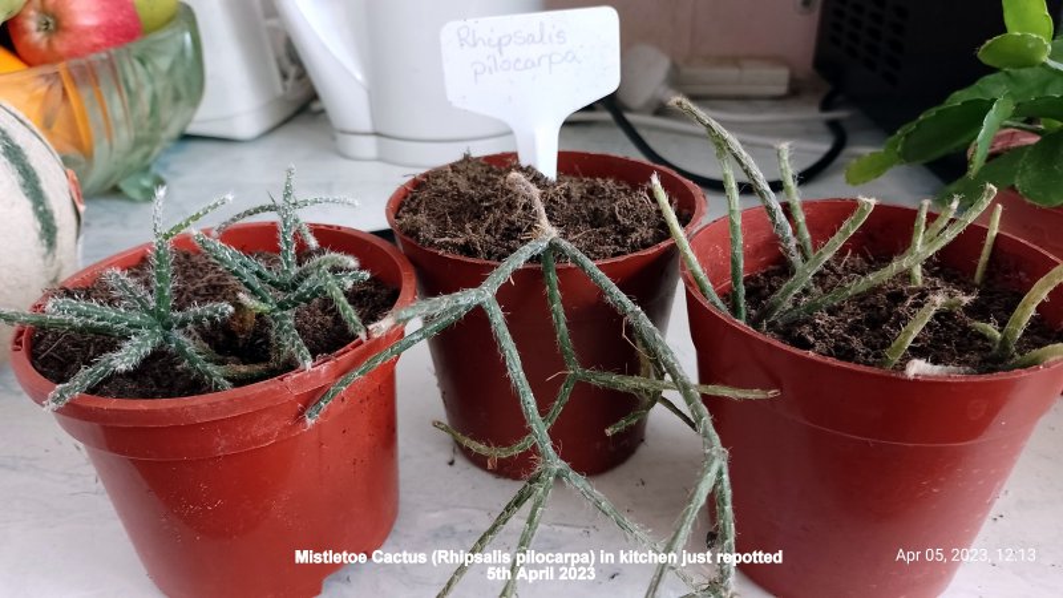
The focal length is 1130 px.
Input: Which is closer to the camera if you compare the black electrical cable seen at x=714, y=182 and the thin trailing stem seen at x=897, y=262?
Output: The nearer one is the thin trailing stem.
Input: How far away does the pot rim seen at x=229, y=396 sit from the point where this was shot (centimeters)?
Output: I'd estimate 27.9 centimeters.
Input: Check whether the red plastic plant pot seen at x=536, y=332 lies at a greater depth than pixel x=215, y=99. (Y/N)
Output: N
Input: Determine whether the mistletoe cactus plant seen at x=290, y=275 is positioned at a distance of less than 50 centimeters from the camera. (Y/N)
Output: Y
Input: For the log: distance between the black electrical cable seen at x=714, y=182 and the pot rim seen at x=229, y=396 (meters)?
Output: That's roughly 0.316 meters.
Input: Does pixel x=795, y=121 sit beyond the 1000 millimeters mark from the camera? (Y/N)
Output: N
